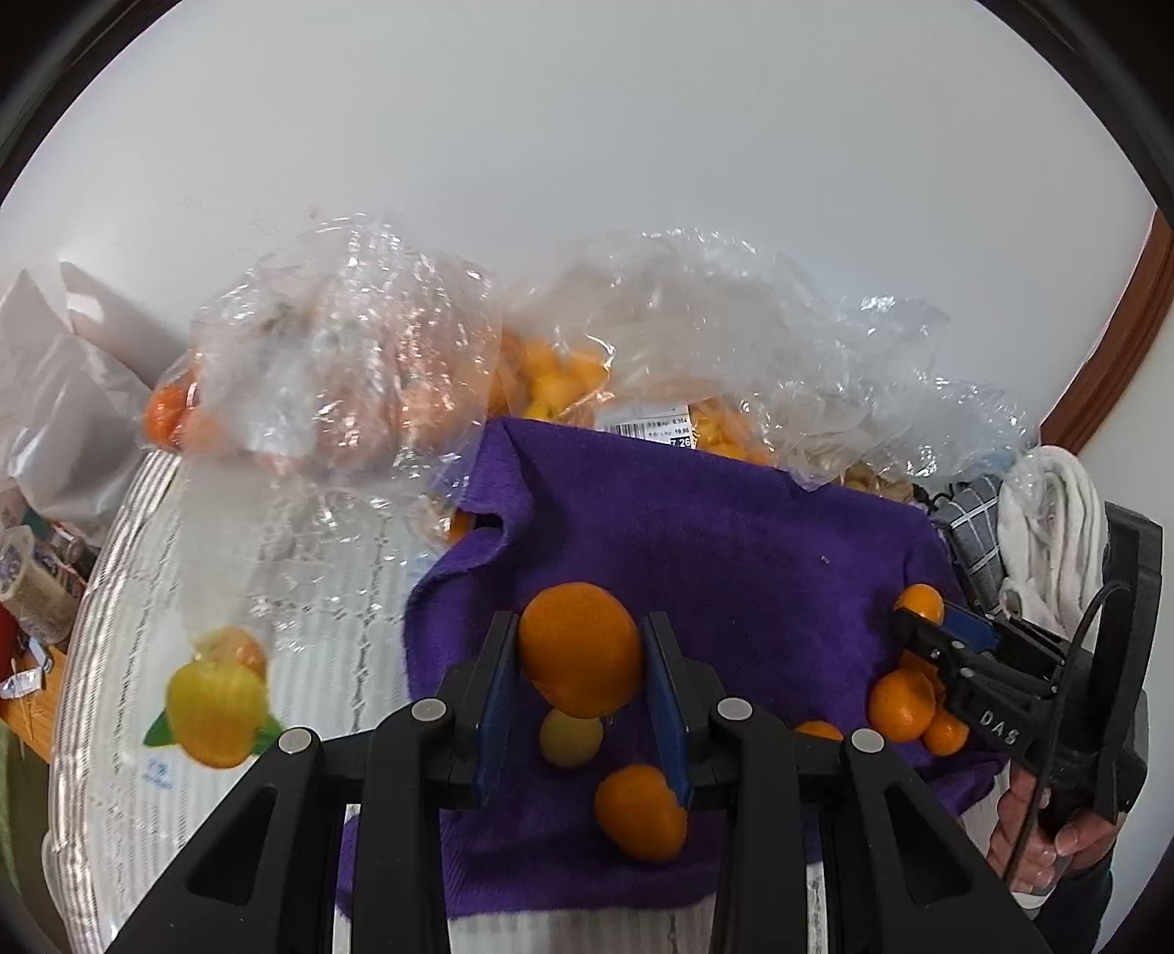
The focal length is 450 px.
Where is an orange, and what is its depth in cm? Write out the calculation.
Pixel: (580, 650)
Edges: (523, 667), (638, 633)
Apparent size = √((638 - 523)² + (667 - 633)²) = 120 px
Actual size ≈ 3.0 cm
Distance = focal length · actual size / apparent size = 450 · 3.0 / 120 = 11.2 cm
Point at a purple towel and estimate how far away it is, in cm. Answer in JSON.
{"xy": [776, 584], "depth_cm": 24.0}
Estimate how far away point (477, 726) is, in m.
0.073
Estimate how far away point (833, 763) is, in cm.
6.3
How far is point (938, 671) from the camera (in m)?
0.155
